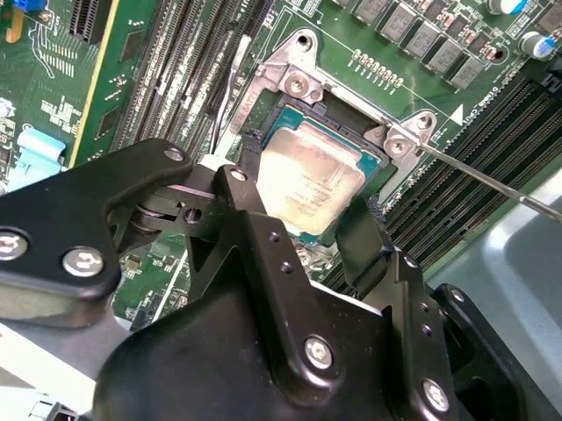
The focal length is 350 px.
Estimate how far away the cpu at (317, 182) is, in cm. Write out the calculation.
Actual size ≈ 4.3 cm
Edges: (264, 151), (349, 202)
Size in the image = √((349 - 264)² + (202 - 151)²) = 99 px
Distance from the camera = focal length · actual size / size in the image = 350 · 4.3 / 99 = 15.2 cm
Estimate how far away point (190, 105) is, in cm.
13.5
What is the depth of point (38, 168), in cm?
15.3
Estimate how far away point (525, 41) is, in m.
0.118
